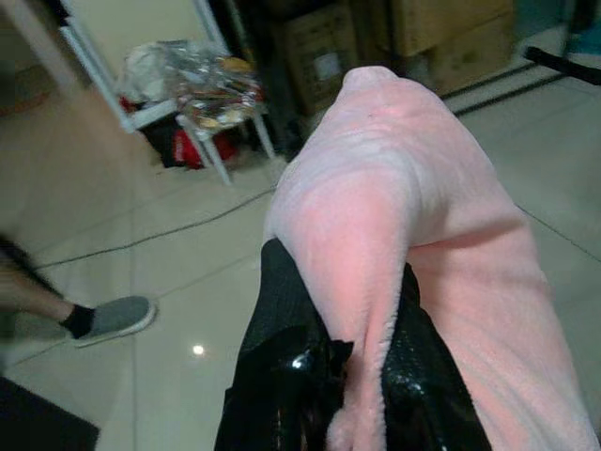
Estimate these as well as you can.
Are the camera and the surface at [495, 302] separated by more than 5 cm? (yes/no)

Yes

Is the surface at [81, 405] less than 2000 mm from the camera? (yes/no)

Yes

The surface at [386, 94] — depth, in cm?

16.8

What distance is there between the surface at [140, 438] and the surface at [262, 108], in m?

1.049

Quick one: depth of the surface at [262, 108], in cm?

136.3

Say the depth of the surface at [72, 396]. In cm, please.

100.7

